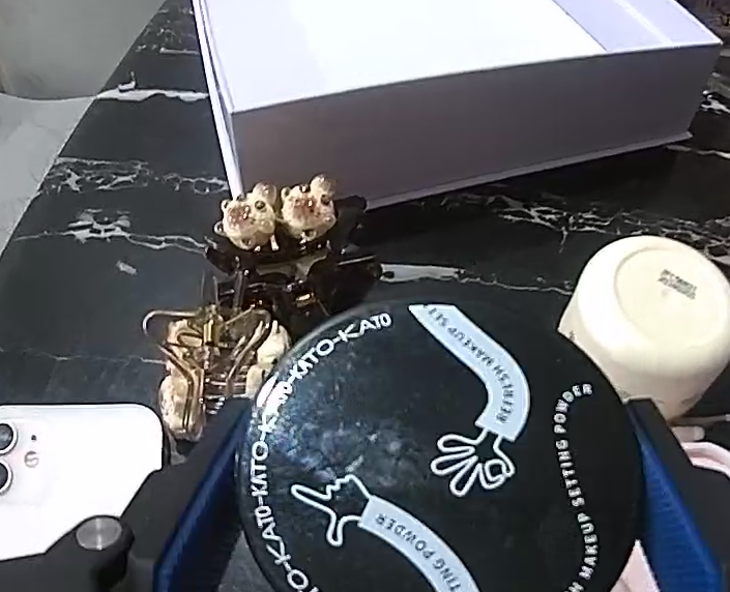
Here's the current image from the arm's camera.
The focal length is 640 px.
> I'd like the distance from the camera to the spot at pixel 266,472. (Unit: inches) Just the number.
3.9
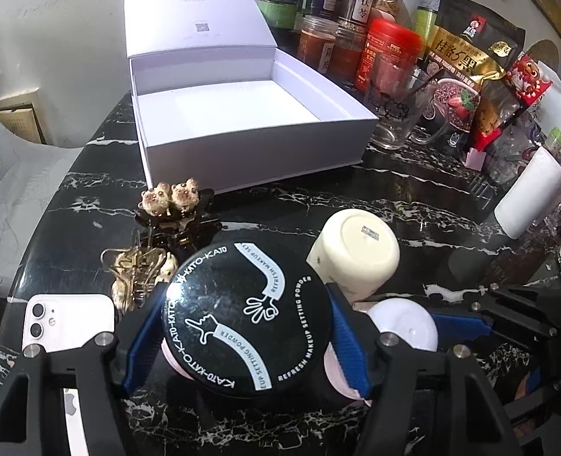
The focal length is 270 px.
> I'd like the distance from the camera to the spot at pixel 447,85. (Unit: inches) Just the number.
13.5
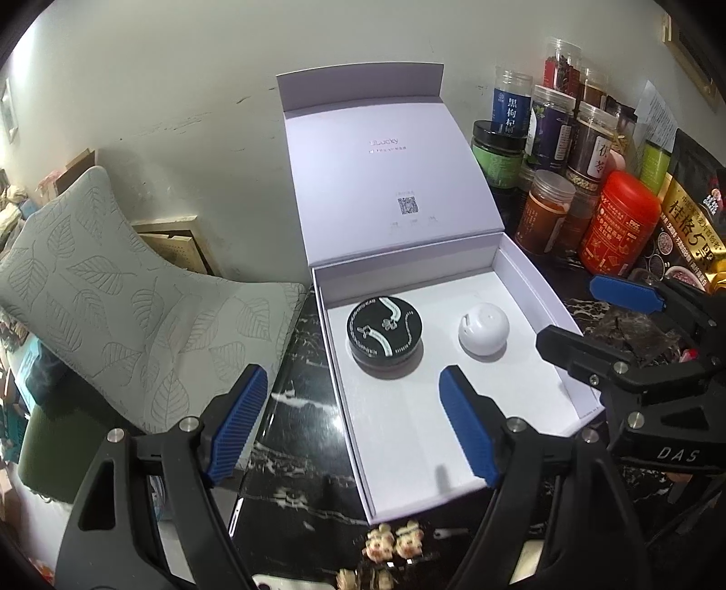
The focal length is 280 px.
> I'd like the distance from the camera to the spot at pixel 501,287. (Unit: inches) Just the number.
12.0
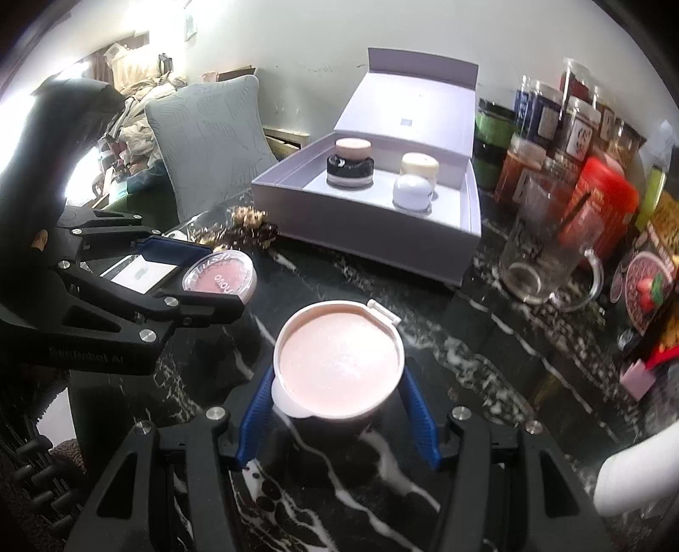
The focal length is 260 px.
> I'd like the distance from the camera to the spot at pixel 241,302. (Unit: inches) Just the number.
5.6
